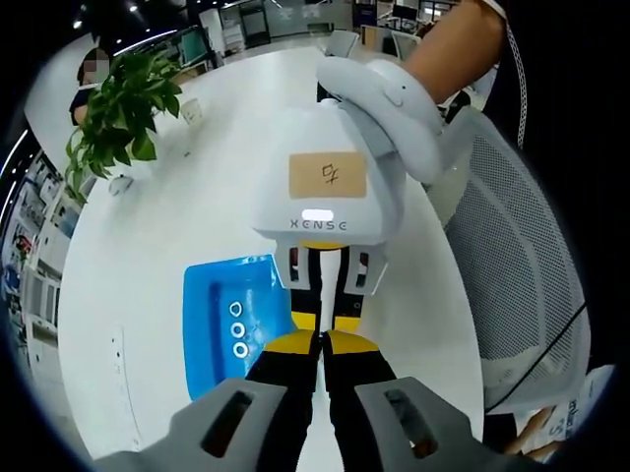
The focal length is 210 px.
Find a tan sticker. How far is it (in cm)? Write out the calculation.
Pixel: (318, 174)
Edges: (289, 175), (365, 174)
Size in the image = √((365 − 289)² + (175 − 174)²) = 76 px
Real size ≈ 2.5 cm
Depth = focal length × real size / size in the image = 210 × 2.5 / 76 = 6.9 cm
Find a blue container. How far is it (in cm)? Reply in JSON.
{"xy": [237, 304], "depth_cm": 24.2}
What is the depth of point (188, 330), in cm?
18.3
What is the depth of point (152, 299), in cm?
25.0
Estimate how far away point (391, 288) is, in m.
0.241
